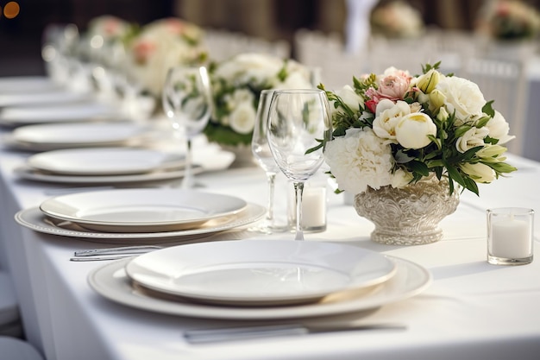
which is nearer, the embossed vase or the cutlery at (277, 331)
The cutlery
which is nearer, the point at (189, 293) or the empty wine glass at (298, 137)
The point at (189, 293)
what depth is the flower arrangement at (414, 132) at
151 centimetres
Kindly provide the distance between the stacked plate at (259, 281) and the flower arrangement at (414, 132).
26 centimetres
Give me the range from the camera to the point at (339, 116).
160 centimetres
The stacked plate at (259, 281) — depth?
139 centimetres
What's the depth of the point at (372, 204) in this frame?
159 centimetres
